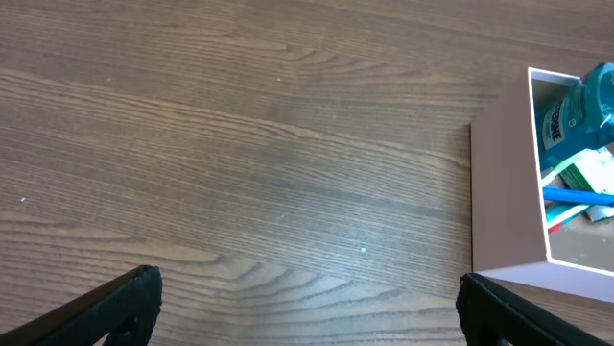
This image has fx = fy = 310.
Operator: Given the gripper's current pointing direction, how far ahead of the fingertips is the bottle at <577, 120>, in inches? Digits only.
Robot: 7.3
Operator: Is the bottle at <577, 120> to your left, gripper-wise?
Robot: No
